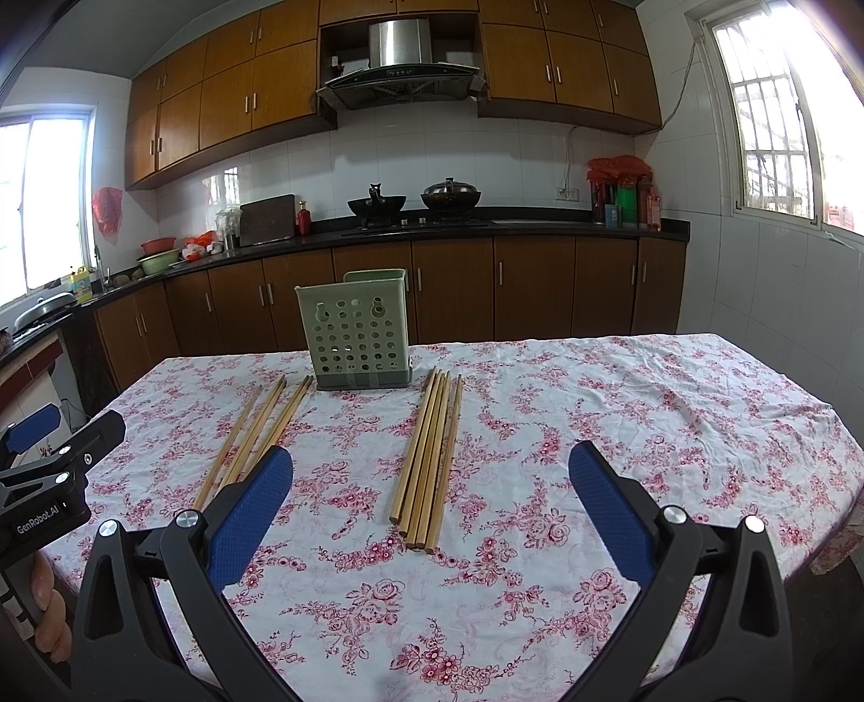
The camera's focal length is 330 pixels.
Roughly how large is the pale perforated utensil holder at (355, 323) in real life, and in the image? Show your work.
True size ≈ 15.7 cm
Edges: (350, 272), (357, 389)
Size in the image = √((357 - 350)² + (389 - 272)²) = 117 px
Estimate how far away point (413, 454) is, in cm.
30.6
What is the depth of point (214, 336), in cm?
164.4
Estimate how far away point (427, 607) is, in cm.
16.5
